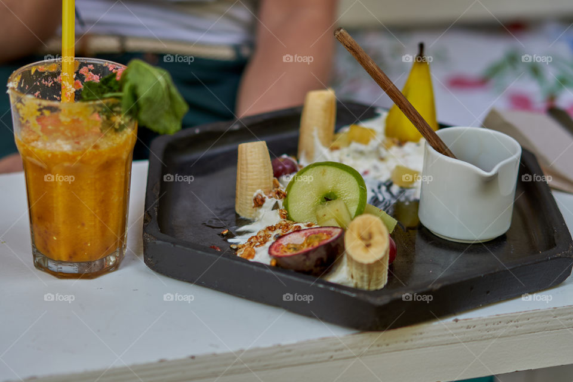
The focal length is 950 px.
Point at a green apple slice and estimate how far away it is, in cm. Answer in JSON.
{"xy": [324, 190], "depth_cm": 67.8}
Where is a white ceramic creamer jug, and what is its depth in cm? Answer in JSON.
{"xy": [469, 184], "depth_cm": 66.4}
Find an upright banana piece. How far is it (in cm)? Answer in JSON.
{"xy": [416, 98], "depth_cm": 79.7}
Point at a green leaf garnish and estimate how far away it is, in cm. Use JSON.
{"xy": [142, 95], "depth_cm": 61.1}
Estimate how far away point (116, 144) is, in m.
0.630
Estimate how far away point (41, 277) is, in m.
0.659
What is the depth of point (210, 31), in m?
1.047
